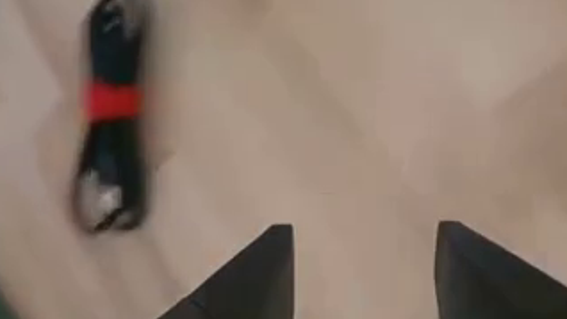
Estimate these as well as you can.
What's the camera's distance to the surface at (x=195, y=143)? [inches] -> Depth: 11.9 in.
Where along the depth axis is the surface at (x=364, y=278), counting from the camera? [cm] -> Close to 25.5 cm.
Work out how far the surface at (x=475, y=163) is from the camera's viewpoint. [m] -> The surface at (x=475, y=163) sits about 0.227 m away.
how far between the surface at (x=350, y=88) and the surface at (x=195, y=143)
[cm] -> I'd say 9.2 cm.
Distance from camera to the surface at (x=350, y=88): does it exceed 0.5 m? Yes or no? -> No.
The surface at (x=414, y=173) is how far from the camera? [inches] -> Its depth is about 9.5 in.
